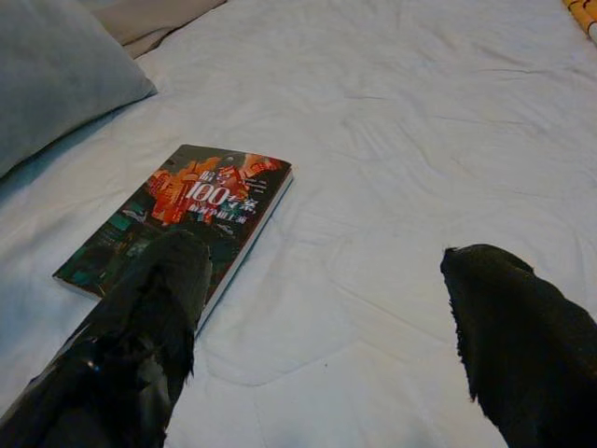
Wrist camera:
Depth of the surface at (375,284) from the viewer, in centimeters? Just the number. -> 30.8
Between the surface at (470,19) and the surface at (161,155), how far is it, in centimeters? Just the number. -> 61.4
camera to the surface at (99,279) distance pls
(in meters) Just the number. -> 0.318
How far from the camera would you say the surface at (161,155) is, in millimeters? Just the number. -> 453
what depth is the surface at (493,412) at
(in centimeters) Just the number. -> 7.9
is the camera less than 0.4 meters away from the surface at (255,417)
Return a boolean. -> True
